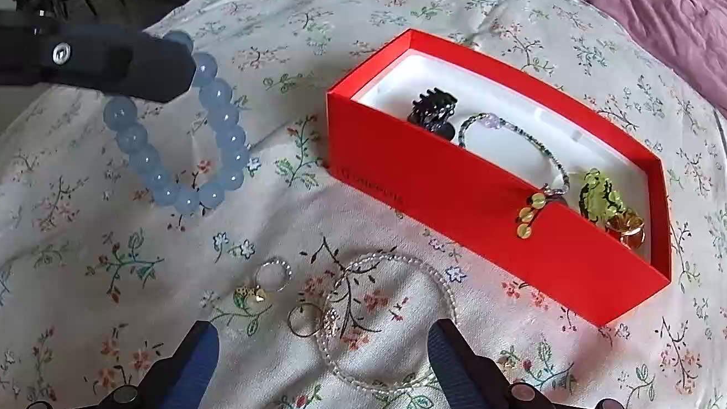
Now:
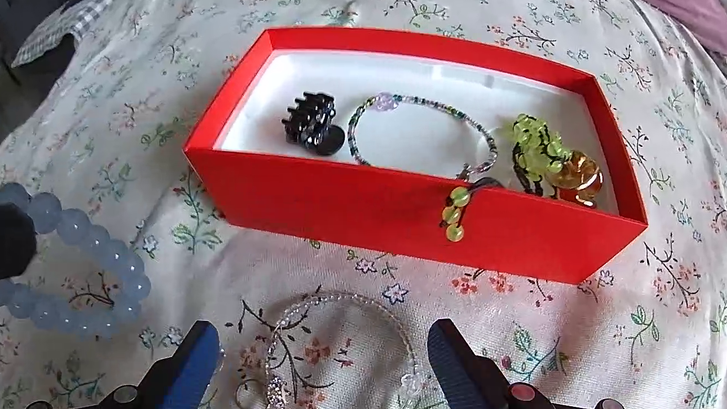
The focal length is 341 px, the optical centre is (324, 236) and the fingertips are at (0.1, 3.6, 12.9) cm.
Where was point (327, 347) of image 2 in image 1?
[385, 299]
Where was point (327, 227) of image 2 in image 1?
[419, 201]
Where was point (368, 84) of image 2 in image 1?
[481, 103]
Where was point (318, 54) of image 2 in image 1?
[445, 65]
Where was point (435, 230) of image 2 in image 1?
[509, 225]
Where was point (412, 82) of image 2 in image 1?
[516, 114]
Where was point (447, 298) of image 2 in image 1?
[495, 293]
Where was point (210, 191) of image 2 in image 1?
[327, 139]
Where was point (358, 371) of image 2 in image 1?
[405, 328]
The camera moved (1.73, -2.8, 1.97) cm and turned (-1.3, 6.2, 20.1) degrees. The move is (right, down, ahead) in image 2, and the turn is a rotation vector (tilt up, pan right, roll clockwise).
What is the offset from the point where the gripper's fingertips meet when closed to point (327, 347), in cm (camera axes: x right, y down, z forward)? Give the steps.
Match in image 1: (385, 299)
Lens distortion: small
Corrected for the turn = (385, 299) rotated by (1.3, -6.2, -20.1) degrees = (364, 272)
Shift in y = 272 - 347 = -75 px
Pixels from centre = 272 - 236 = 36 px
Depth = (focal length · move down - pixels from centre · move ahead) / shift = (341 · (-2.8) - 36 · 1.97) / (-75) = (-954.8 - 70.92) / (-75) = -1025.72 / (-75) = 13.7 cm
Right of the camera = (x - centre x) · depth / focal length = (327 - 324) · 13.7 / 341 = 0.1 cm
Down from the camera = (y - centre y) · depth / focal length = (347 - 236) · 13.7 / 341 = 4.5 cm
From the fingertips = (right, down, depth) - fingertips = (0.1, 4.5, 13.7) - (0.1, 3.6, 12.9) = (0.0, 0.9, 0.8) cm
If I closed now, would that point be between the fingertips? maybe
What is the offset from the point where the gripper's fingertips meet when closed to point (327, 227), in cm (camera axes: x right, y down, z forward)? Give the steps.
Match in image 1: (419, 201)
Lens distortion: small
Corrected for the turn = (419, 201) rotated by (1.3, -6.2, -20.1) degrees = (363, 170)
Shift in y = 170 - 227 = -57 px
Pixels from centre = 170 - 236 = -66 px
Depth = (focal length · move down - pixels from centre · move ahead) / shift = (341 · (-2.8) - (-66) · 1.97) / (-57) = (-954.8 - (-130.02)) / (-57) = -824.78 / (-57) = 14.5 cm
Right of the camera = (x - centre x) · depth / focal length = (327 - 324) · 14.5 / 341 = 0.1 cm
Down from the camera = (y - centre y) · depth / focal length = (227 - 236) · 14.5 / 341 = -0.4 cm
From the fingertips = (right, down, depth) - fingertips = (0.1, -0.4, 14.5) - (0.1, 3.6, 12.9) = (0.0, -4.0, 1.6) cm
If I closed now, would that point be between the fingertips? no
